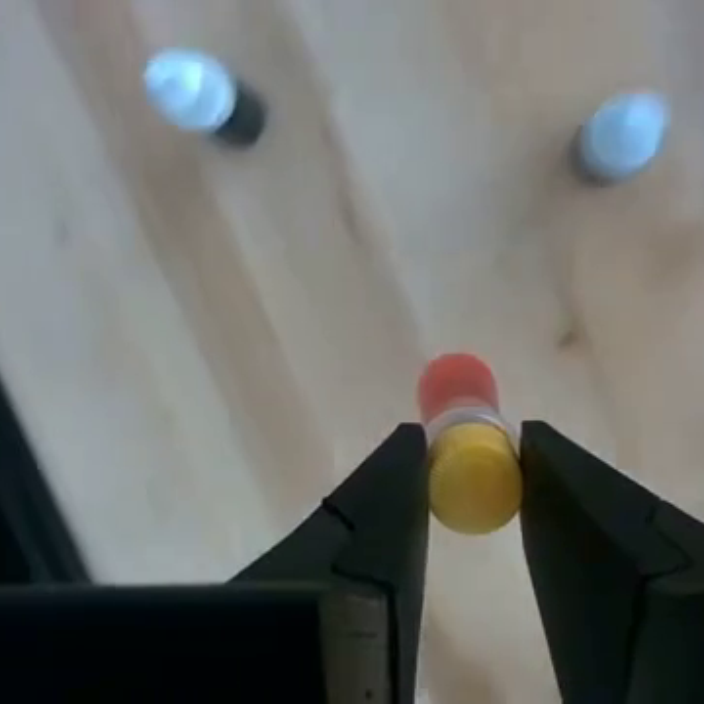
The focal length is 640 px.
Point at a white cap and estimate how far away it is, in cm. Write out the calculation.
Pixel: (190, 87)
Opposite edges: (147, 89), (235, 89)
Apparent size = 235 - 147 = 88 px
Real size ≈ 2.3 cm
Depth = focal length × real size / apparent size = 640 × 2.3 / 88 = 16.7 cm
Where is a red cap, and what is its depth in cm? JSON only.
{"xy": [456, 378], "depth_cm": 15.7}
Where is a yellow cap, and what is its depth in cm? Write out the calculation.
Pixel: (474, 470)
Opposite edges: (475, 423), (475, 532)
Apparent size = 532 - 423 = 109 px
Real size ≈ 1.6 cm
Depth = focal length × real size / apparent size = 640 × 1.6 / 109 = 9.4 cm
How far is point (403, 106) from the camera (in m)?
0.189
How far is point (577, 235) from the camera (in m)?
0.189
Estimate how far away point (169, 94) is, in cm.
15.4
